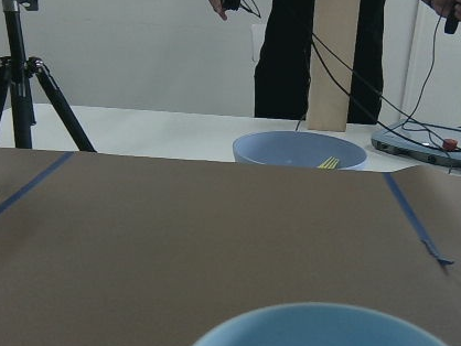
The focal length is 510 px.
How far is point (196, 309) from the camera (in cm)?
35.7
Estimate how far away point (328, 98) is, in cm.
119.2
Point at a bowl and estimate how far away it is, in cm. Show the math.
Location: (281, 147)
Opposite edges: (233, 145), (365, 152)
Size in the image = √((365 - 233)² + (152 - 145)²) = 132 px
Actual size ≈ 19.6 cm
Distance from the camera = focal length · actual size / size in the image = 510 · 19.6 / 132 = 75.7 cm
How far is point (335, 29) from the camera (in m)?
1.139
